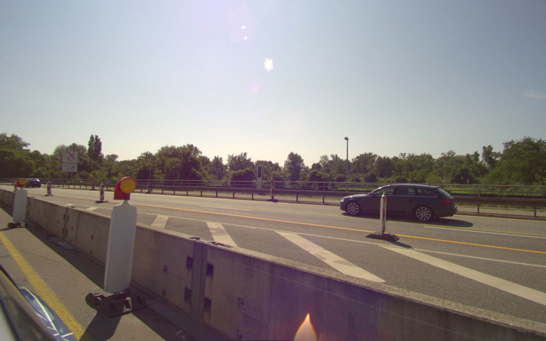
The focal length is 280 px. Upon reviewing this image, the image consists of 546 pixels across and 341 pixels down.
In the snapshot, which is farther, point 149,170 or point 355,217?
point 149,170

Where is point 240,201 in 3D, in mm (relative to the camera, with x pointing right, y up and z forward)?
(-1996, -2194, 19818)

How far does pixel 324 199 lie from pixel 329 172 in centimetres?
590

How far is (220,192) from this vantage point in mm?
28479

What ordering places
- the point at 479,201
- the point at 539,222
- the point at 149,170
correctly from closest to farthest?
1. the point at 479,201
2. the point at 539,222
3. the point at 149,170

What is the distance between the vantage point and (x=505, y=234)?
866 centimetres

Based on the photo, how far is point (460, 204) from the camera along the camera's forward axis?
10200 millimetres

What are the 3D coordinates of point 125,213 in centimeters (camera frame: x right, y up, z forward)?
(-699, -207, 1382)

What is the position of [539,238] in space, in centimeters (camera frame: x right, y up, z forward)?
(756, -187, 791)

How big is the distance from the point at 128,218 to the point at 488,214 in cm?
1380

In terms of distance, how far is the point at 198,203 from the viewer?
1905 centimetres

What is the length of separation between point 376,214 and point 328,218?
2.17 m

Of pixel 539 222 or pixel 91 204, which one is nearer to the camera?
pixel 539 222

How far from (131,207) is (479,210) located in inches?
665

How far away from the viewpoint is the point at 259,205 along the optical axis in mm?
17033

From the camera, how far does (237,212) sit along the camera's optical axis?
14.0m

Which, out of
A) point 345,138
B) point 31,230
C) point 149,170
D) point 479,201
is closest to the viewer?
point 31,230

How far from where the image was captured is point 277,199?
20.7 metres

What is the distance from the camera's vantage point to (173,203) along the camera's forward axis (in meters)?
18.7

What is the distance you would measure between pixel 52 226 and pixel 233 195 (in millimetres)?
17537

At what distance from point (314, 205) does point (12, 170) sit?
94759mm

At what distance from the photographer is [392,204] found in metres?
11.6

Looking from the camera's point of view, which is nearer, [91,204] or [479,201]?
[479,201]
